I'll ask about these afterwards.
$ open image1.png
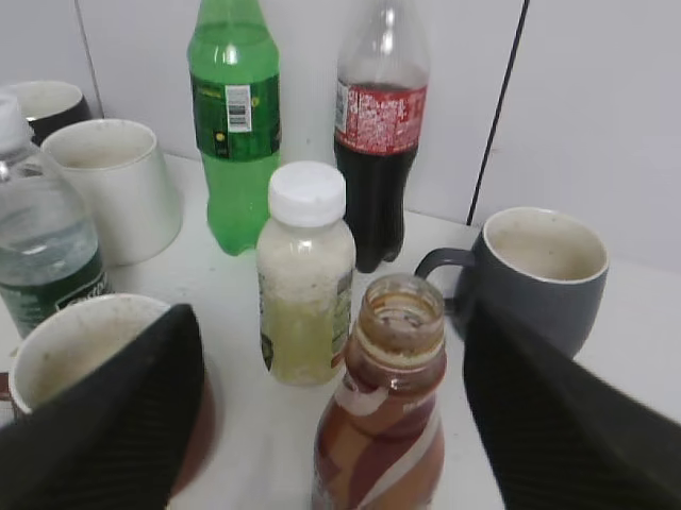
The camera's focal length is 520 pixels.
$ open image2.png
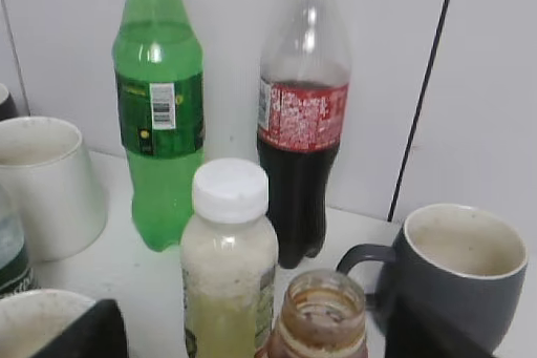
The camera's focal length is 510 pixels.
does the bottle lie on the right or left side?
left
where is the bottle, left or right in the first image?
left
